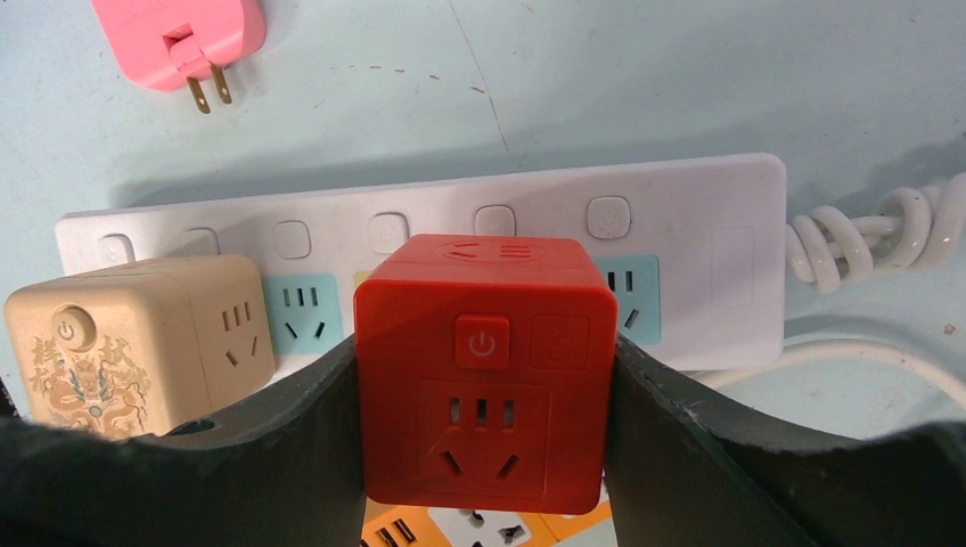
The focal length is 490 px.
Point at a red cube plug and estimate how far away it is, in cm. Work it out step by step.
Position in the image: (484, 365)
Edge pixels: (358, 366), (609, 378)
Apparent span = sqrt((609 - 358)^2 + (378 - 366)^2) = 251 px
Actual span ≈ 5.7 cm
Distance = focal length * actual span / apparent span = 490 * 5.7 / 251 = 11.1 cm
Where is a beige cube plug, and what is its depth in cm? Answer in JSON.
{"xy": [136, 337], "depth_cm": 14.8}
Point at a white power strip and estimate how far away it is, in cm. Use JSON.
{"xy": [682, 204], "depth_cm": 17.4}
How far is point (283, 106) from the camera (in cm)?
22.0
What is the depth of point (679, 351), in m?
0.183
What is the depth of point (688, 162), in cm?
17.3
